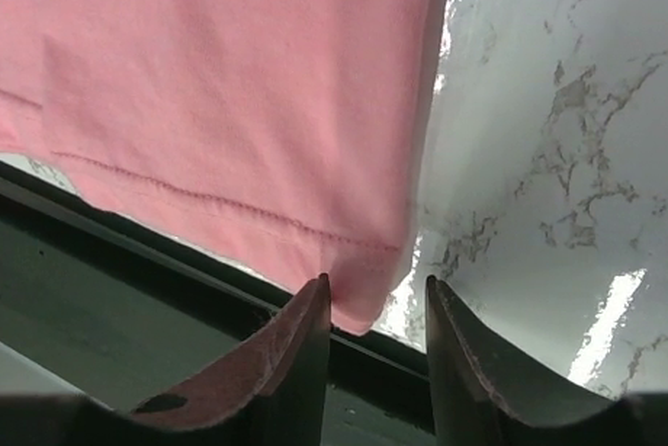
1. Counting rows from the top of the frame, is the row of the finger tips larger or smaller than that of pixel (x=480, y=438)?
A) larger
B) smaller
B
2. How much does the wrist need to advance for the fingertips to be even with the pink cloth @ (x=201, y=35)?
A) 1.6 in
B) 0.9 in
A
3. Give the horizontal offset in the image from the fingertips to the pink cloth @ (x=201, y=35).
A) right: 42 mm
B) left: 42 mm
B
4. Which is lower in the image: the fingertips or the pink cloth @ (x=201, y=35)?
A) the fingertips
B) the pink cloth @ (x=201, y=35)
A
